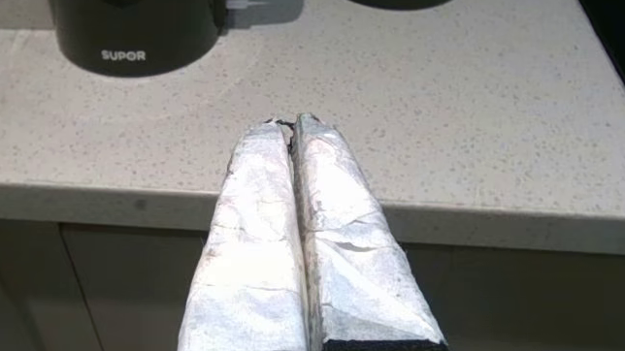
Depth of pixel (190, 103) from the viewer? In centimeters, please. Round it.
46 centimeters from the camera.
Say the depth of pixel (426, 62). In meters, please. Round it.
0.52 meters, roughly.
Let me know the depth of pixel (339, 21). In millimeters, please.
Its depth is about 545 millimeters.
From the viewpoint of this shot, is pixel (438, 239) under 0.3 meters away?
no
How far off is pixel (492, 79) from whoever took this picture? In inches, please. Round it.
Roughly 20 inches.
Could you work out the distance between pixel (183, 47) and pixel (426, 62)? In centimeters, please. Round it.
roughly 19 centimeters
